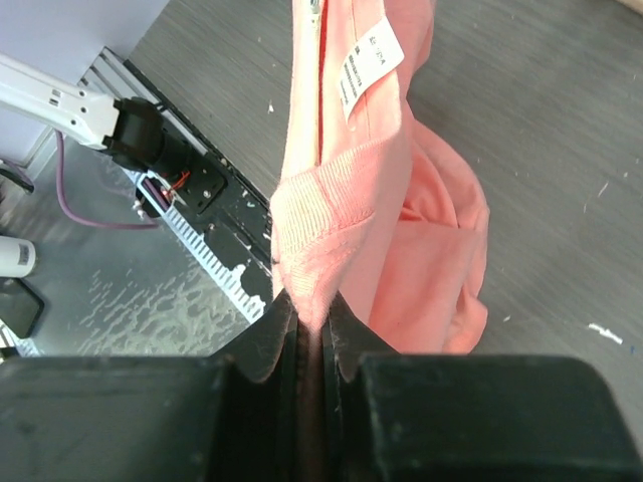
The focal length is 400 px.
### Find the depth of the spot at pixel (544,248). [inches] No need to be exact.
17 in

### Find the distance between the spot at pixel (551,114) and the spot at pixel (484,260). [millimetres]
183 mm

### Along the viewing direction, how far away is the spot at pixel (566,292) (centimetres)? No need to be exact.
41 cm

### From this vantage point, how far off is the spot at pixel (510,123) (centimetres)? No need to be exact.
46 cm

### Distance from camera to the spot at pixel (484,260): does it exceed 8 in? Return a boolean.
true

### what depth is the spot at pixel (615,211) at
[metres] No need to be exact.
0.41 m

